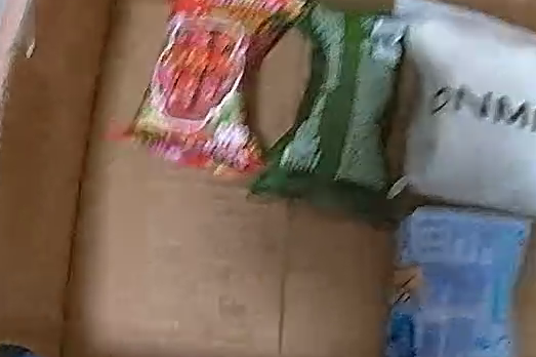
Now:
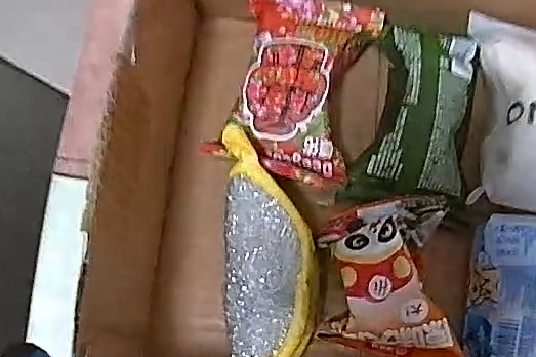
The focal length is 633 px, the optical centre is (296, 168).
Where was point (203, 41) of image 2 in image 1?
[116, 23]
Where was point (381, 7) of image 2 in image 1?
out of view
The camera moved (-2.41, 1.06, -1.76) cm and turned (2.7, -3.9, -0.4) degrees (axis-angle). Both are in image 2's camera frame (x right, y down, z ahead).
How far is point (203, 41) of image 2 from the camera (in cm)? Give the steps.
Same point in image 1: (116, 23)
Lens distortion: too large to triangulate
Depth ≈ 41.1 cm
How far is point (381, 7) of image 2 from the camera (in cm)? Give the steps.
Same point in image 1: out of view, so can't triangulate
Depth ≈ 39.1 cm
